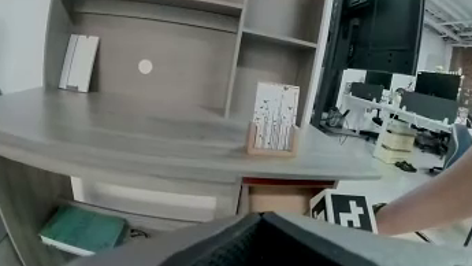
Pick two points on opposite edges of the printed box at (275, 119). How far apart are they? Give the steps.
Physical size ≈ 9.0 cm
Endpoints: (252, 117), (294, 121)
Size in pixels = sqrt((294 - 252)^2 + (121 - 117)^2) = 42 px
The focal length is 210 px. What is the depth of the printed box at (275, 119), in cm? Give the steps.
Distance = focal length * physical size / size in pixels = 210 * 9.0 / 42 = 45.0 cm
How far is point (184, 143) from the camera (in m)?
0.39
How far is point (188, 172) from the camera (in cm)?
30.8
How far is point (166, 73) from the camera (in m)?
0.68
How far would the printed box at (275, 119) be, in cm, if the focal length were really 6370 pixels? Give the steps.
Distance = focal length * physical size / size in pixels = 6370 * 9.0 / 42 = 1365.0 cm
